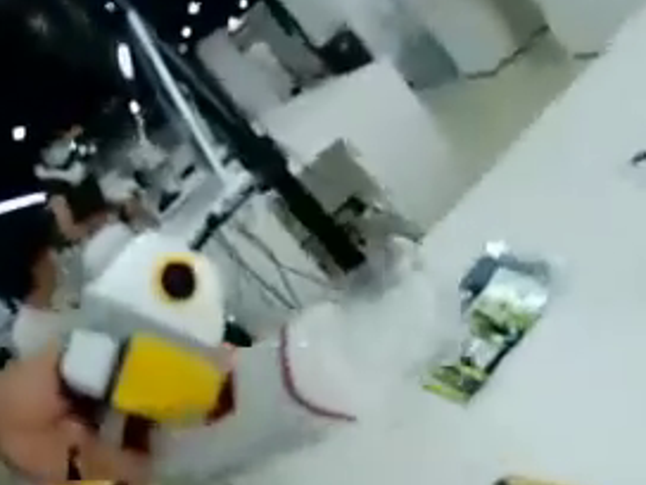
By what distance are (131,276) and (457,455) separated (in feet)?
0.784

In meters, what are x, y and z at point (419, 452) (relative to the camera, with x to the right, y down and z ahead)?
(0.071, 0.152, 0.334)

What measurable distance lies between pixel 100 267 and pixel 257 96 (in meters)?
5.407

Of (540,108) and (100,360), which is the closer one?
(100,360)

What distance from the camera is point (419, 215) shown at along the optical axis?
2138 mm

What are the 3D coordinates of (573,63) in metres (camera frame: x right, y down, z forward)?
(1.532, -1.111, 2.636)

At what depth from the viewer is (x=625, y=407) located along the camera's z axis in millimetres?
246

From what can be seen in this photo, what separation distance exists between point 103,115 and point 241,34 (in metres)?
1.760

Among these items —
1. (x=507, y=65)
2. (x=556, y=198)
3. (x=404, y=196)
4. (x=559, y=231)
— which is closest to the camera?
(x=559, y=231)

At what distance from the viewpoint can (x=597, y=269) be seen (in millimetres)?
352

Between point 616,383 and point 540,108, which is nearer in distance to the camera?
point 616,383

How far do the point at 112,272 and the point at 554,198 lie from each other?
1.367 ft

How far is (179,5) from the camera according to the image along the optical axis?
503.4cm

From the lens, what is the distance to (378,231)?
2323 millimetres

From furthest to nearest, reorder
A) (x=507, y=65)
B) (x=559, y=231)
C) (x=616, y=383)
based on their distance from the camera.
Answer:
(x=507, y=65), (x=559, y=231), (x=616, y=383)

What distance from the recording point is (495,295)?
0.414 meters

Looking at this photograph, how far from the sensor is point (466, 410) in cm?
33.8

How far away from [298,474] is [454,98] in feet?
11.645

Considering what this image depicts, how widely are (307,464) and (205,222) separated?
0.304 meters

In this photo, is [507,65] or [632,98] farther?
[507,65]

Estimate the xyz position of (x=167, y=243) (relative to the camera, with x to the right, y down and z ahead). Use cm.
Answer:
(-8.5, 0.0, 26.5)

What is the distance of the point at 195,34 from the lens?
17.123 feet

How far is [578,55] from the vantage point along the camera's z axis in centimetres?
259.7
